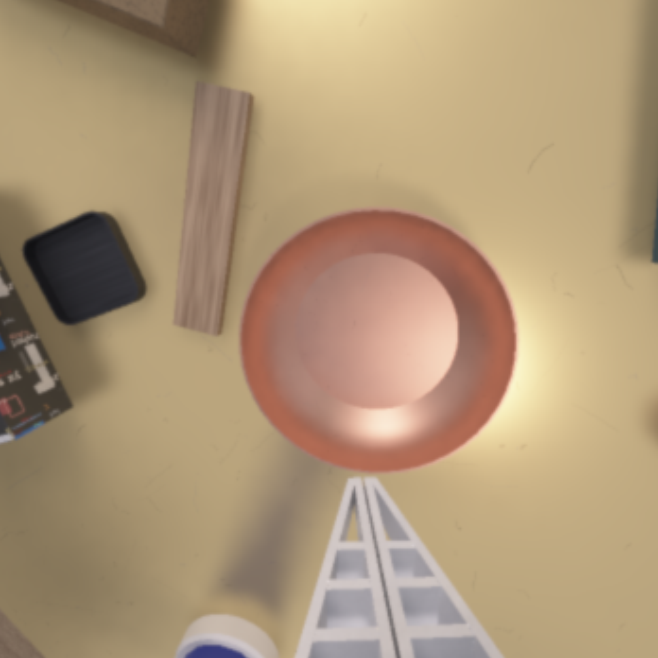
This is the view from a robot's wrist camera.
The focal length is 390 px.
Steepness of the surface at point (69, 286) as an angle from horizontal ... 0°
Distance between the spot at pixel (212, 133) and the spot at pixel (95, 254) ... 114 mm
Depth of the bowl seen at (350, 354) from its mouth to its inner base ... 37 mm
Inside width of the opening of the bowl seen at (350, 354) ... 146 mm
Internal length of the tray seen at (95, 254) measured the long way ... 66 mm
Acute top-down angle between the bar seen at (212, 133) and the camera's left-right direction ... 77°
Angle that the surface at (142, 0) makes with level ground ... 0°
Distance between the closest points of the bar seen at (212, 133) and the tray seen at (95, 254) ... 25 mm
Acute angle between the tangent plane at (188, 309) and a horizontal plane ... 0°
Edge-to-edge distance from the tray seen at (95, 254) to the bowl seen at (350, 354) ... 85 mm
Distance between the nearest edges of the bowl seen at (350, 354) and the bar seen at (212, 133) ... 33 mm
